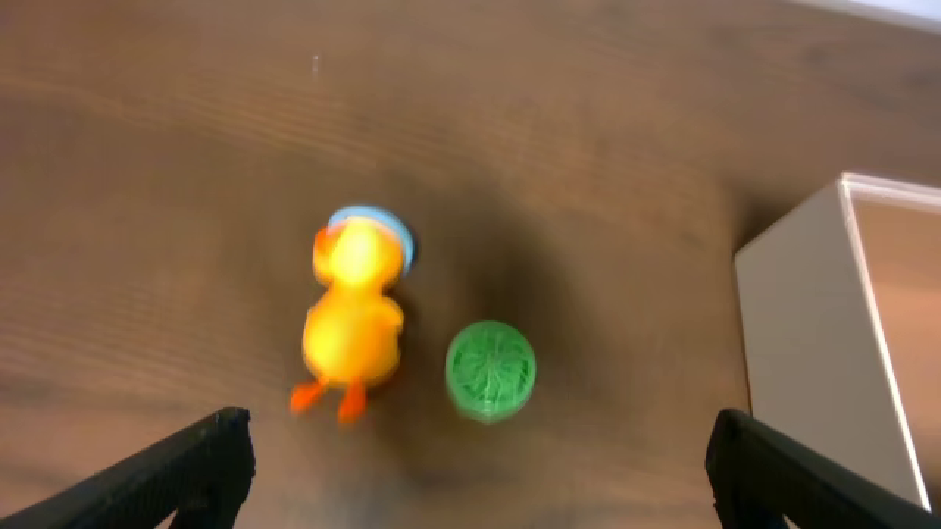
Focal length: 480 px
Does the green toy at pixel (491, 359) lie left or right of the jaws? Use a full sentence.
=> For alignment with the green toy at pixel (491, 359), the direction of travel is right.
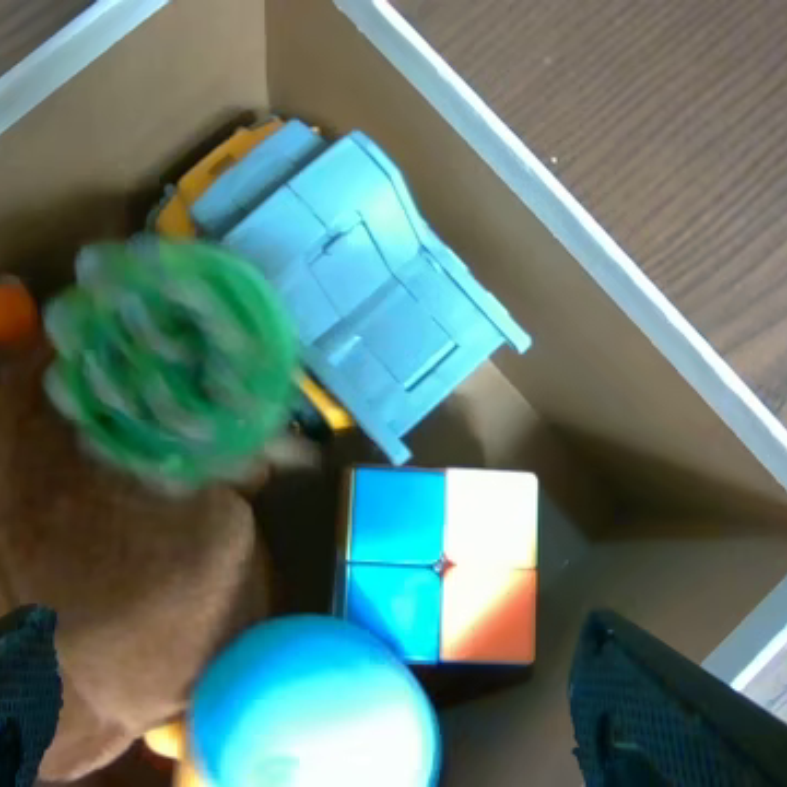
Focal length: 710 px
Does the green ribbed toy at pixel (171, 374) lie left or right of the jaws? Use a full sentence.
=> For alignment with the green ribbed toy at pixel (171, 374), the direction of travel is left.
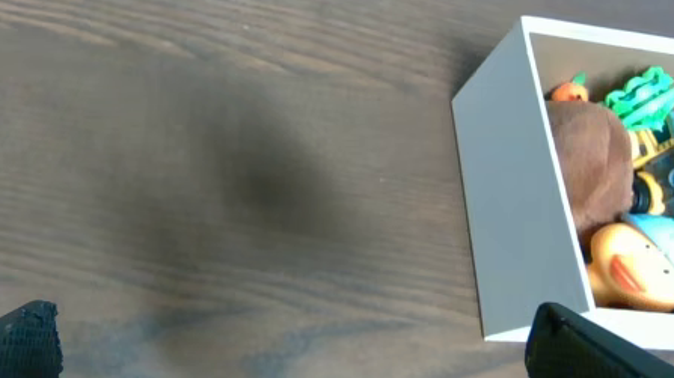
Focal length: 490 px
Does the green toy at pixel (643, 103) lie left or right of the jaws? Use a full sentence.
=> For alignment with the green toy at pixel (643, 103), the direction of travel is right.
